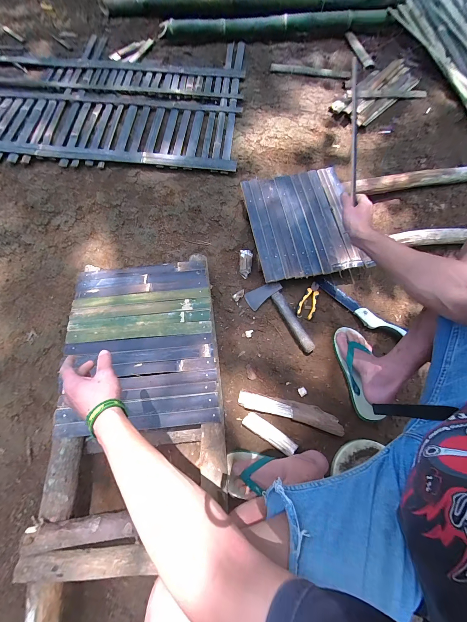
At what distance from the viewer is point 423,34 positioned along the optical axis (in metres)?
1.076

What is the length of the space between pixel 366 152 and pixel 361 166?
8.0cm

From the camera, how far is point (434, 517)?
0.772 feet

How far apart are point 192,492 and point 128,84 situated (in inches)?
62.63

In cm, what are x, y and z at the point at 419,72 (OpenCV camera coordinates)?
(79.2, -101.6, 104.0)

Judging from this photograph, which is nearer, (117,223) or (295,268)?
(295,268)

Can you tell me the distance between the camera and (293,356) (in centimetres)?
74.8

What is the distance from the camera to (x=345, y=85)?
106.8 centimetres

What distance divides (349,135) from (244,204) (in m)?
0.578

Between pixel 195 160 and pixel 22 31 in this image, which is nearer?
pixel 195 160

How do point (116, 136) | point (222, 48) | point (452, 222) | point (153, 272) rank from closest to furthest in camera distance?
point (153, 272)
point (452, 222)
point (116, 136)
point (222, 48)

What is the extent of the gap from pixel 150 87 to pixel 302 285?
1.200 metres

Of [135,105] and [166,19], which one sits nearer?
[135,105]

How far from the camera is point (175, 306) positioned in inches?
27.88

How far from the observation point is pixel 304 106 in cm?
107.2

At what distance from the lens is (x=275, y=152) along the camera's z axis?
3.254 feet

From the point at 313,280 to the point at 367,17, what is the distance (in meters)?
1.354

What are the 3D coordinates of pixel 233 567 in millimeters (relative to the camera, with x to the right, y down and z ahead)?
(0, 228, 216)

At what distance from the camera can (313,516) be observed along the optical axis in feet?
1.120

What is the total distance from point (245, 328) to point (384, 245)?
0.436 m

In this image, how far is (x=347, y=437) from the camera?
2.227ft

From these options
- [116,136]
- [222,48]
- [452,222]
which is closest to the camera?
[452,222]

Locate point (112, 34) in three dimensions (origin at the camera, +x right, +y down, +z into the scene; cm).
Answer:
(-65.0, -149.1, 131.2)
